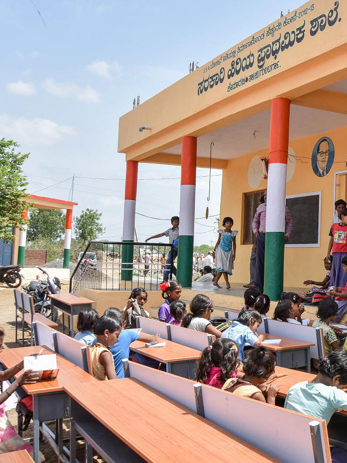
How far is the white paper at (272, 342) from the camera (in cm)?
457.4
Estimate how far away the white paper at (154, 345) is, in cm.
464.8
